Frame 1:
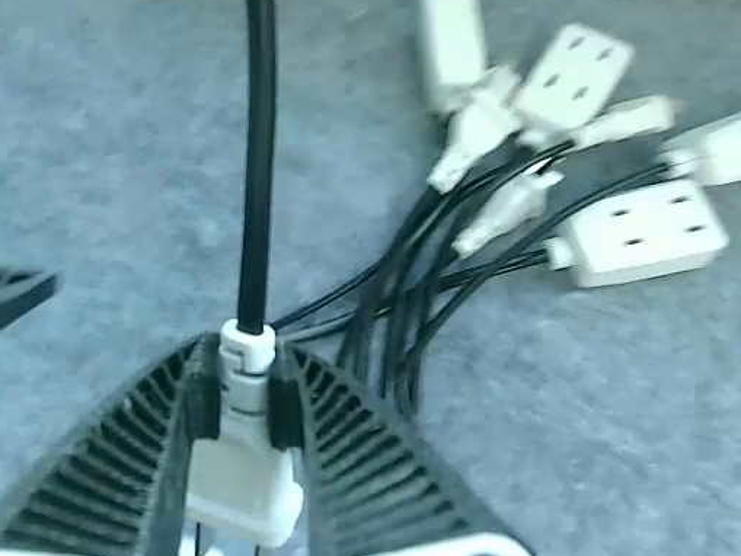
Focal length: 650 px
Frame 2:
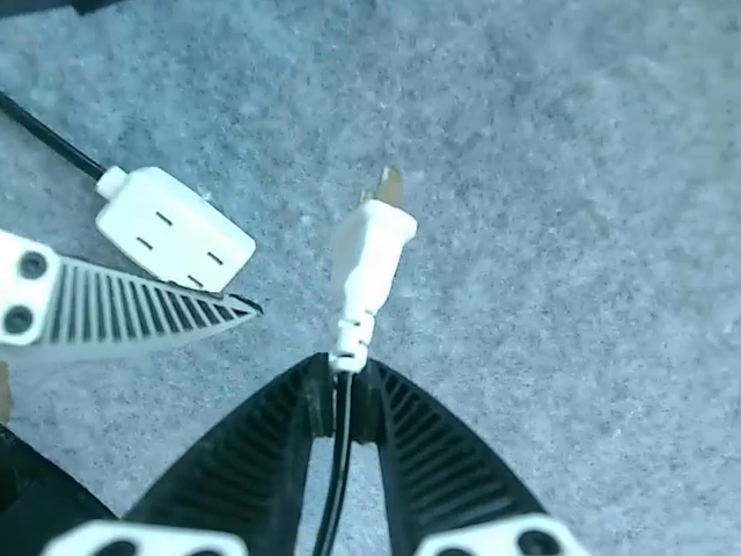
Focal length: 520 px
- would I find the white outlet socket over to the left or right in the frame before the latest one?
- Right.
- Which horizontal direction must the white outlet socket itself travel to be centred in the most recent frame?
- Right.
